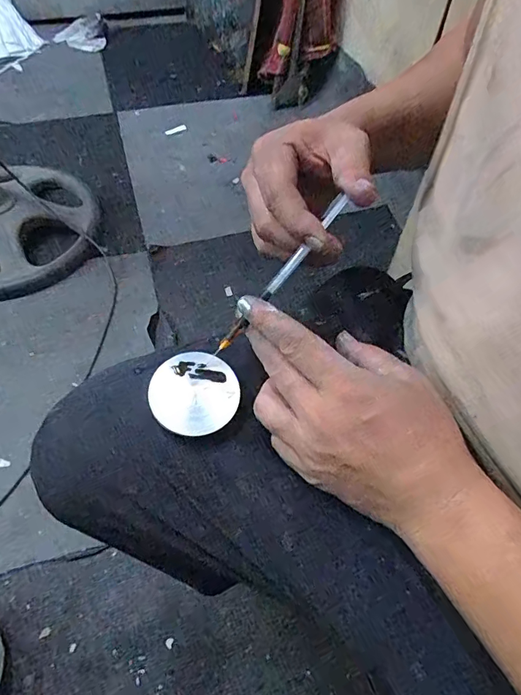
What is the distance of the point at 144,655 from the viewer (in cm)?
59.2

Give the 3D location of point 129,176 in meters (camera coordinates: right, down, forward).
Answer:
(-0.327, -0.428, 1.121)

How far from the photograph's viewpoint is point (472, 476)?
24.0cm

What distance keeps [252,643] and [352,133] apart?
2.040 ft

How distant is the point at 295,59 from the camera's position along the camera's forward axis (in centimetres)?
126.1

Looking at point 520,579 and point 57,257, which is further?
point 57,257

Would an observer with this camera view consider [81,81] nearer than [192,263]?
No

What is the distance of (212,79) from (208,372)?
145.2 cm

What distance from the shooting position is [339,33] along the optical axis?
4.077 feet

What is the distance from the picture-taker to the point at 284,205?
0.275 metres

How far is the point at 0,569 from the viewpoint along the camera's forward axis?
0.640 meters

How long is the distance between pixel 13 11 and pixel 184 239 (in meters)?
1.172

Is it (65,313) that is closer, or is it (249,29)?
(65,313)

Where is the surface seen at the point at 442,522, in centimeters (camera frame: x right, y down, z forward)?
(9.6, 9.2, 23.5)

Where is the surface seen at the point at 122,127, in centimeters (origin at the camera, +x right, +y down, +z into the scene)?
(-38.8, -61.7, 126.1)

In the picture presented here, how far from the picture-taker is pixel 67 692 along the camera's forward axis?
56.8 centimetres

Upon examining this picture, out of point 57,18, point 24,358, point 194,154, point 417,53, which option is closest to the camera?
point 24,358

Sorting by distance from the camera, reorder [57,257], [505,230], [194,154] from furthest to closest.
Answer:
1. [194,154]
2. [57,257]
3. [505,230]

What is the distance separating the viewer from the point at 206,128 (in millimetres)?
1285

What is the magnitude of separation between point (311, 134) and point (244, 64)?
1.300 metres

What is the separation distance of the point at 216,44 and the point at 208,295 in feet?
3.367

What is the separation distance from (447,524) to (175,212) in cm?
98.0

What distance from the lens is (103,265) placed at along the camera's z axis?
96.4 cm
